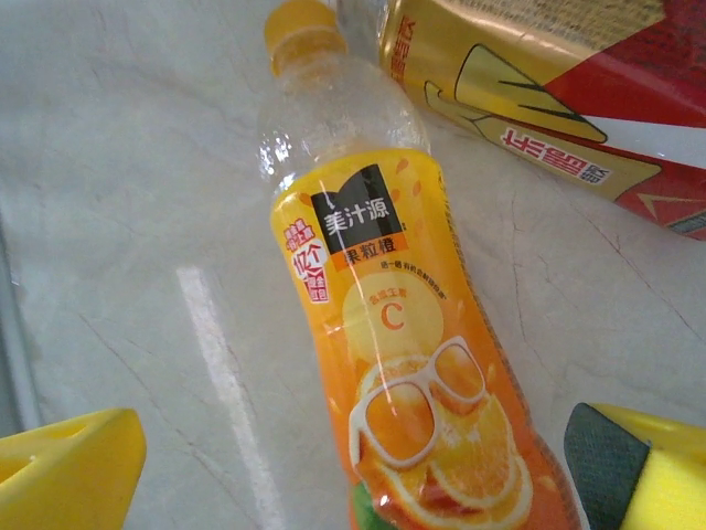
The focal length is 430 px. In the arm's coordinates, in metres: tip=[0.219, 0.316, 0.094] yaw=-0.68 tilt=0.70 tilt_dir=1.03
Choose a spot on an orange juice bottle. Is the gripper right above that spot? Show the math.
Orange juice bottle: pixel (386, 364)
Spot straight below the gripper: (364, 418)
Gap right in the picture ~ 0.006 m
Gap up in the picture ~ 0.014 m
Picture right, in the arm's axes = (cos(yaw), sin(yaw)) = (cos(-0.68), sin(-0.68)) = (0.778, -0.629)
Picture up, in the arm's axes = (-sin(yaw), cos(yaw)) = (0.629, 0.778)
Move = gap right * picture right + gap up * picture up = 0.006 * (0.778, -0.629) + 0.014 * (0.629, 0.778) = (0.013, 0.007) m
New position = tip + move = (0.219, 0.316) + (0.013, 0.007) = (0.232, 0.323) m
Length of the move = sqrt(0.013**2 + 0.007**2) = 0.015 m
Lined up (within 0.02 m)? 0.015 < 0.02, so yes
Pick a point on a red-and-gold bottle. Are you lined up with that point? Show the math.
Red-and-gold bottle: pixel (552, 88)
Spot straight below the gripper: (364, 418)
Gap right in the picture ~ 0.059 m
Gap up in the picture ~ 0.094 m
Picture right, in the arm's axes = (cos(yaw), sin(yaw)) = (cos(-0.68), sin(-0.68)) = (0.778, -0.629)
Picture up, in the arm's axes = (-sin(yaw), cos(yaw)) = (0.629, 0.778)
Move = gap right * picture right + gap up * picture up = 0.059 * (0.778, -0.629) + 0.094 * (0.629, 0.778) = (0.105, 0.036) m
New position = tip + move = (0.219, 0.316) + (0.105, 0.036) = (0.324, 0.352) m
Length of the move = sqrt(0.105**2 + 0.036**2) = 0.111 m
Lined up (within 0.02 m)? 0.111 >= 0.02, so no
